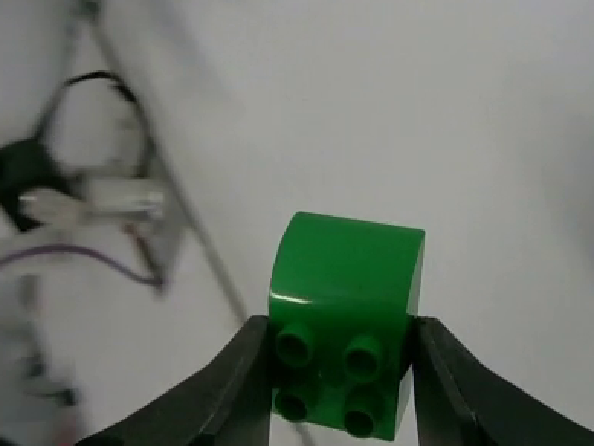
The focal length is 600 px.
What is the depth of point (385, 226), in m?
0.14
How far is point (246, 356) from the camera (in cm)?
11.3
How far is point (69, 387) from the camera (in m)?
1.01
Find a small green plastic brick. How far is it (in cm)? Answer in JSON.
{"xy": [347, 274], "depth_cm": 13.2}
